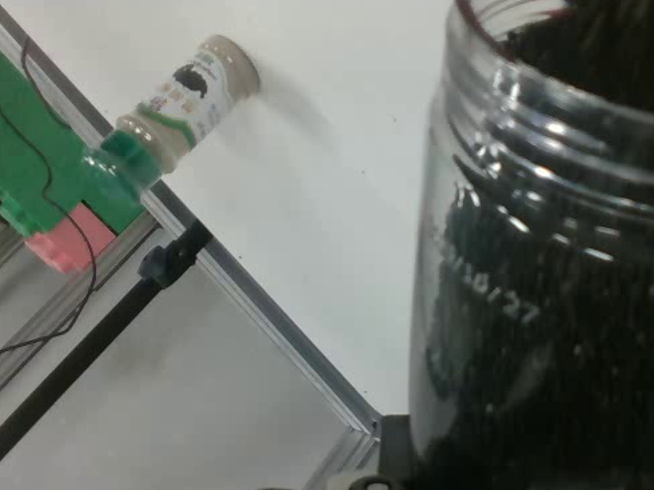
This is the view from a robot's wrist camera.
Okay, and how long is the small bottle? 10.7 centimetres
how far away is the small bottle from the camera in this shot 42.8 centimetres
